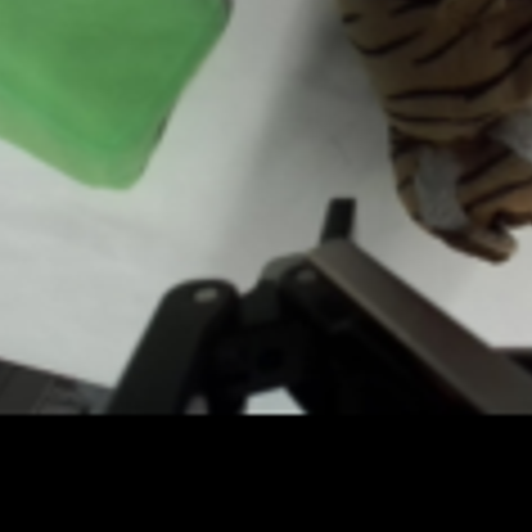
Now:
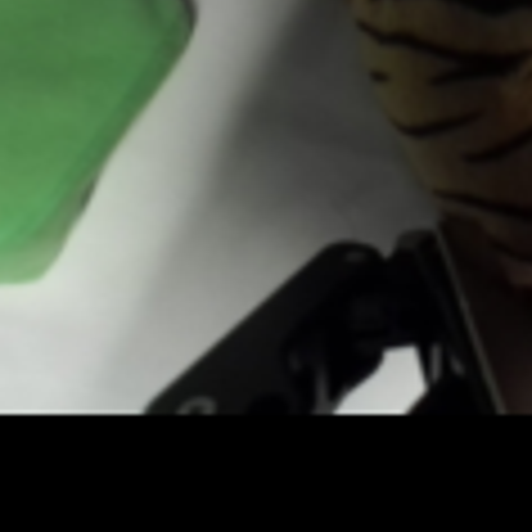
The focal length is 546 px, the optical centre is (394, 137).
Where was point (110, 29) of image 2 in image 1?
[177, 13]
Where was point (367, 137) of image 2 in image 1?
[352, 88]
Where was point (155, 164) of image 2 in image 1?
[206, 108]
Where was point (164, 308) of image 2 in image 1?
[214, 214]
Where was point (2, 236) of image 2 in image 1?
[115, 140]
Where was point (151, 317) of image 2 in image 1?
[204, 221]
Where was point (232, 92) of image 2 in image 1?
[256, 56]
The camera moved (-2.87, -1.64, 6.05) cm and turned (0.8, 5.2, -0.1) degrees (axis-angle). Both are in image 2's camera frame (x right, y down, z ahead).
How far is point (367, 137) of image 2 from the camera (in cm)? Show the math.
In image 1: (352, 88)
Lens distortion: small
With the camera's turn undone = (352, 88) rotated by (-0.8, -5.2, 0.1) degrees = (302, 95)
Disparity in x = 302 - 367 = -65 px
Pixels from centre = 302 - 394 = -92 px
Depth = (focal length × move right - pixels from centre × move ahead) / disparity = (546 × (-2.87) - (-92) × 6.05) / (-65) = (-1567.02 - (-556.6)) / (-65) = -1010.42 / (-65) = 15.5 cm
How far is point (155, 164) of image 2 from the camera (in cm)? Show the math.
In image 1: (206, 108)
Lens distortion: small
With the camera's turn undone = (206, 108) rotated by (-0.8, -5.2, 0.1) degrees = (149, 114)
Disparity in y = 114 - 164 = -50 px
Pixels from centre = 114 - 137 = -23 px
Depth = (focal length × move down - pixels from centre × move ahead) / disparity = (546 × (-1.64) - (-23) × 6.05) / (-50) = (-895.44 - (-139.15)) / (-50) = -756.29 / (-50) = 15.1 cm
